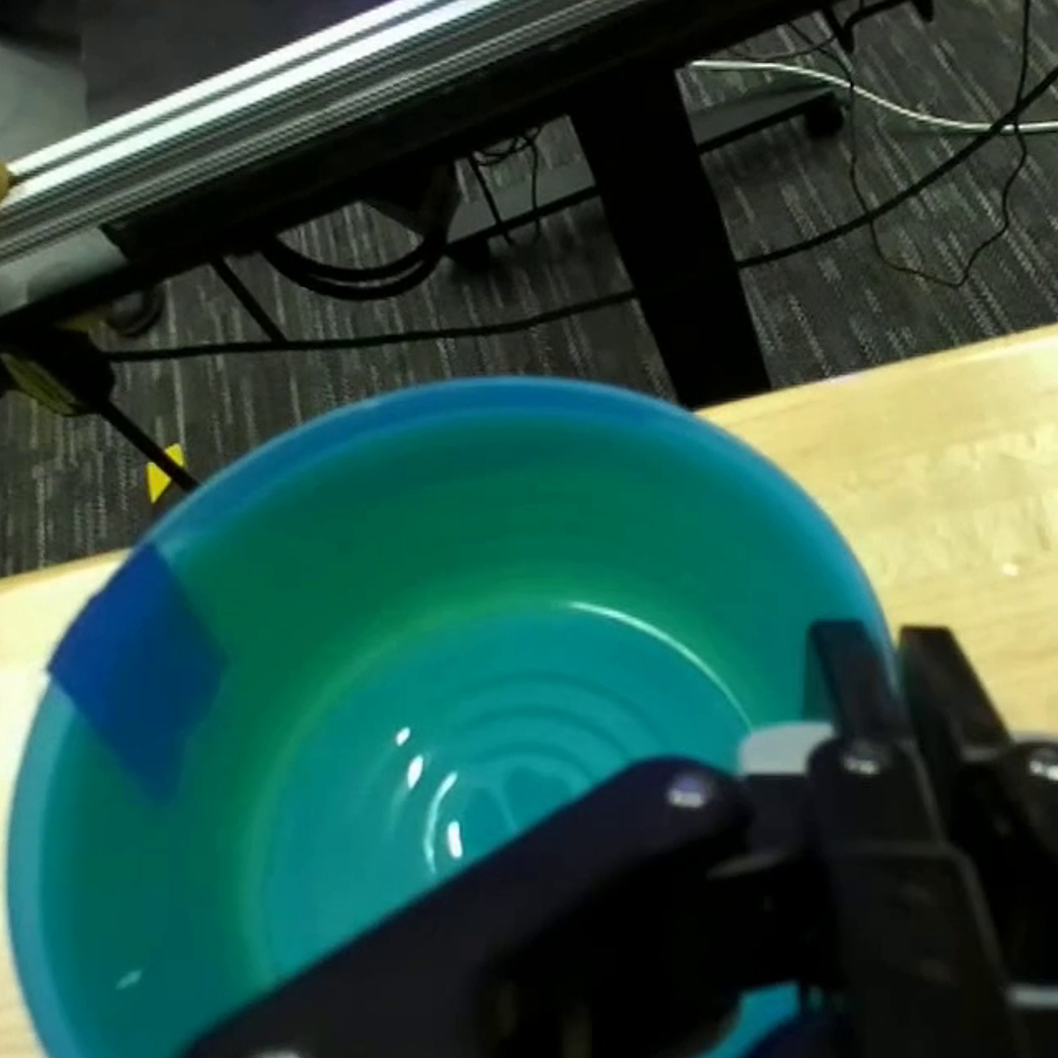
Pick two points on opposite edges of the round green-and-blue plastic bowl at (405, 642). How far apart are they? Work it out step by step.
Real size ≈ 12.4 cm
Edge pixels: (13, 945), (735, 440)
Apparent size = √((735 − 13)² + (945 − 440)²) = 881 px
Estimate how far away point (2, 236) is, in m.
0.486
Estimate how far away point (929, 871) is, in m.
0.100
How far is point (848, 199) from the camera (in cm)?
154.3
